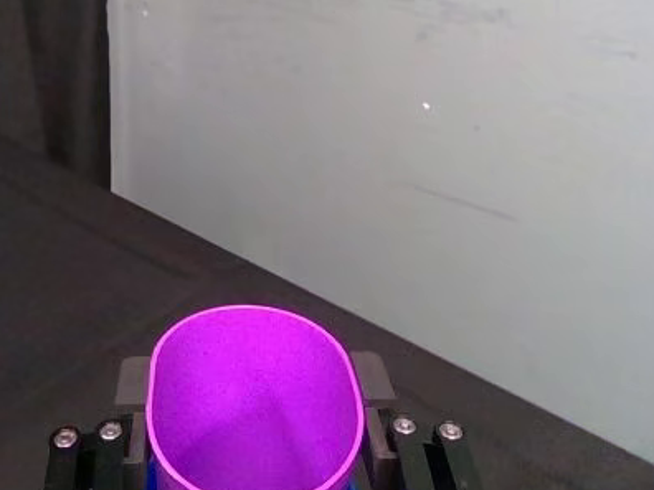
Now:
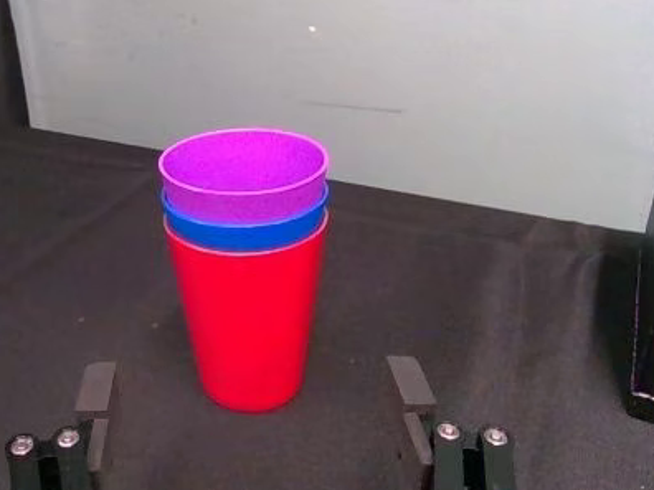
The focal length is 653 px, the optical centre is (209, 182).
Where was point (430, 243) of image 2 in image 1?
[515, 487]
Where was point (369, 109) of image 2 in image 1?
[476, 208]
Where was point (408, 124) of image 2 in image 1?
[520, 235]
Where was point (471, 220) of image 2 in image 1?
[576, 456]
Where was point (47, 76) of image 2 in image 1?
[134, 93]
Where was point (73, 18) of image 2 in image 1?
[169, 41]
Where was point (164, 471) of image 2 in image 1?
out of view
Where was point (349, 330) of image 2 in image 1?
out of view
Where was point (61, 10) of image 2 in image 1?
[159, 30]
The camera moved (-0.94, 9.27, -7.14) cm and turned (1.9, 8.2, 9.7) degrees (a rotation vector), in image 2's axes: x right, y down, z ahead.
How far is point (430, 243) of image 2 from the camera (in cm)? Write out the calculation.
Same point in image 1: (515, 487)
Lens distortion: small
With the camera's turn undone = (515, 487) rotated by (-1.9, -8.2, -9.7) degrees = (457, 449)
Shift in y = 449 − 243 = 206 px
Pixels from centre = 449 − 182 = 267 px
Depth = (focal length × move down − pixels from centre × move ahead) / shift = (653 × 9.27 − 267 × (-7.14)) / 206 = (6053.31 − (-1906.38)) / 206 = 7959.69 / 206 = 38.6 cm
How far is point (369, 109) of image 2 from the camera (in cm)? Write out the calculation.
Same point in image 1: (476, 208)
Lens distortion: small
With the camera's turn undone = (476, 208) rotated by (-1.9, -8.2, -9.7) degrees = (375, 192)
Shift in y = 192 − 109 = 83 px
Pixels from centre = 192 − 182 = 10 px
Depth = (focal length × move down − pixels from centre × move ahead) / shift = (653 × 9.27 − 10 × (-7.14)) / 83 = (6053.31 − (-71.4)) / 83 = 6124.71 / 83 = 73.8 cm
